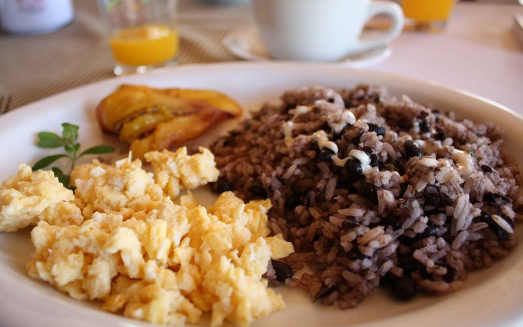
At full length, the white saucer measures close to 5.6 inches.
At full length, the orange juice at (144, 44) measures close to 2.2 inches.
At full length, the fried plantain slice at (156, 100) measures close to 3.6 inches.
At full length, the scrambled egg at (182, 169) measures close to 1.7 inches.
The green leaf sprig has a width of 2.0 inches.
